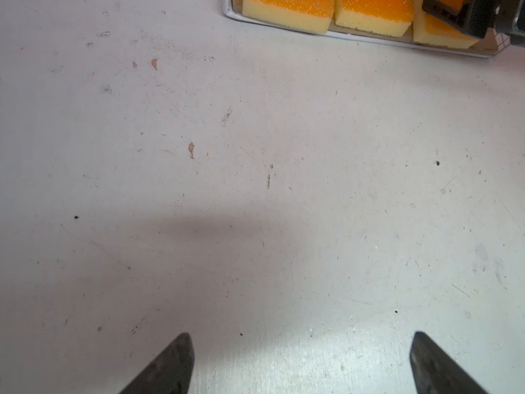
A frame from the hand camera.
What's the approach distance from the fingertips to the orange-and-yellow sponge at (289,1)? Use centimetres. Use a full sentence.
The orange-and-yellow sponge at (289,1) lies ahead of the gripper tips, along the gripper axis, by 17.2 cm.

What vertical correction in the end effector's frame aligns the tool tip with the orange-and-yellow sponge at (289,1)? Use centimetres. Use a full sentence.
The TCP, moving up or down in the gripper's own frame to center on the orange-and-yellow sponge at (289,1), needs to go 12.6 cm up.

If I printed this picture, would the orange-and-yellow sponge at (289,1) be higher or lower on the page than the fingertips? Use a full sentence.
In the picture, the orange-and-yellow sponge at (289,1) appears higher than the fingertips.

